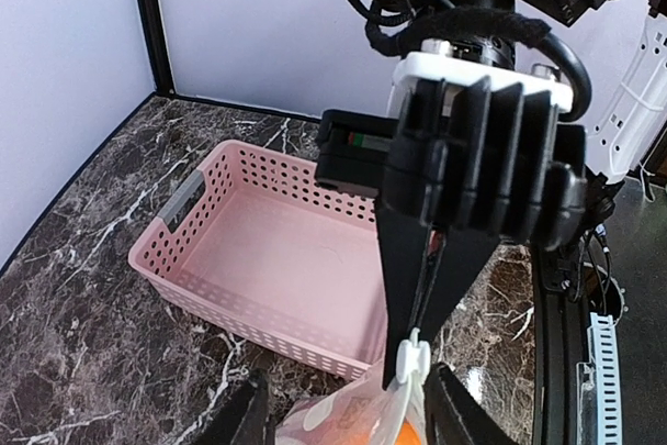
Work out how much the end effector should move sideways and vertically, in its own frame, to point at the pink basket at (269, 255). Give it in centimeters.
9.2 to the left, 17.3 down
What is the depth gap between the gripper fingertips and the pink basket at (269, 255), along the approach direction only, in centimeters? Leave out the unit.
30.7
